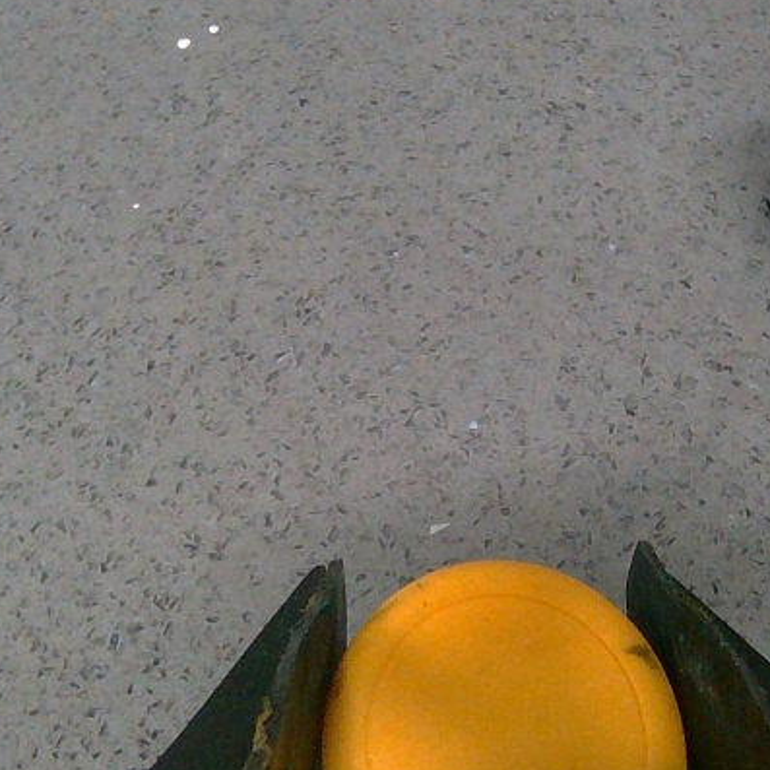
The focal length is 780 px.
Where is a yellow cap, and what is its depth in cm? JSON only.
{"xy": [505, 734], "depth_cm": 7.7}
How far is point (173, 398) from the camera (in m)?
0.199
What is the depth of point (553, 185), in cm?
21.8
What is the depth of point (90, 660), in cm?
16.7
